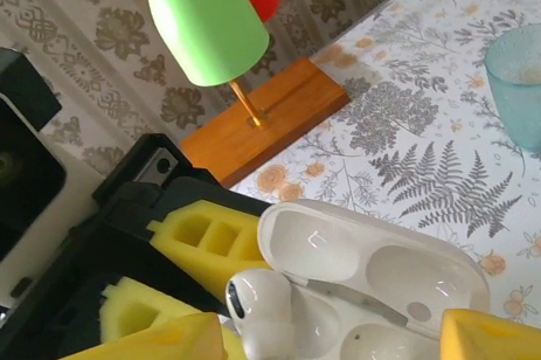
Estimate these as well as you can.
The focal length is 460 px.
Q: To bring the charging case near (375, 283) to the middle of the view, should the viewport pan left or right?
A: Right.
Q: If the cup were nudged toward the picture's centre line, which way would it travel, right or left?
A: Left.
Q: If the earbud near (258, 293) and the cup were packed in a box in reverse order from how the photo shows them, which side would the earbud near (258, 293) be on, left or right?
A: Right.
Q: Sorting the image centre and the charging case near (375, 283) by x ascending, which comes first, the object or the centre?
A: The centre.
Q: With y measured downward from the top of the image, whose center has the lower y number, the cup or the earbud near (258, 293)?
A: The cup.
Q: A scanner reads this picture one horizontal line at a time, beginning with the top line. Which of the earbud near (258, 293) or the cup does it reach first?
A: The cup.
